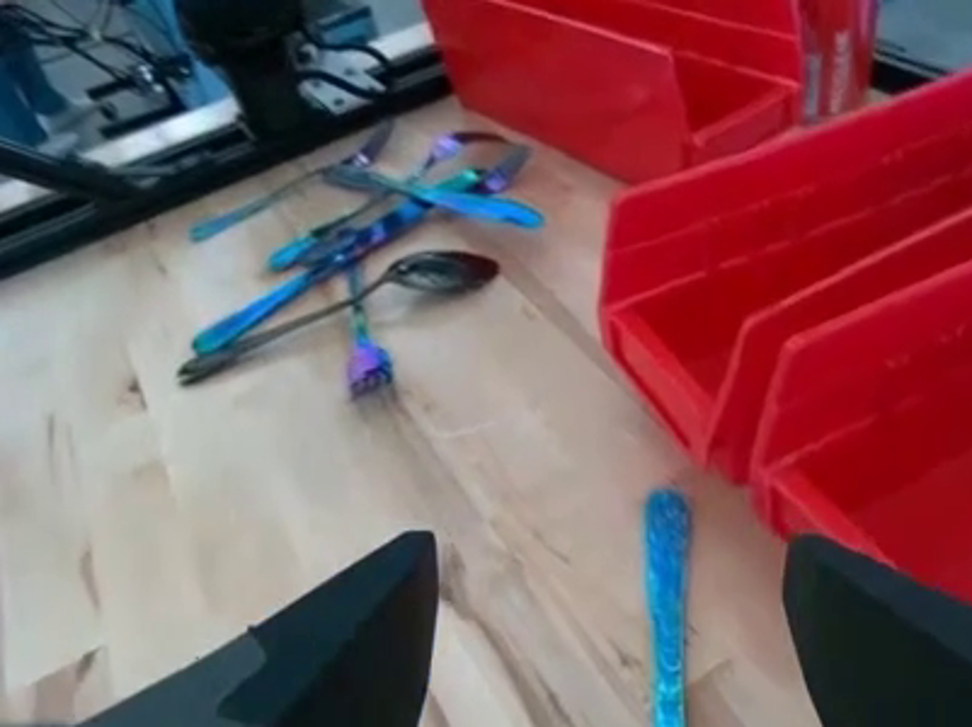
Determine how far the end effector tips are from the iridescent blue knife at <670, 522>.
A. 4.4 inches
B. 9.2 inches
B

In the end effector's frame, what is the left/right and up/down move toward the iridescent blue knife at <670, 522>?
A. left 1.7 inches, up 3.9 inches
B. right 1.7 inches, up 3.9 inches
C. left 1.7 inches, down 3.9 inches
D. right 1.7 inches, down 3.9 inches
D

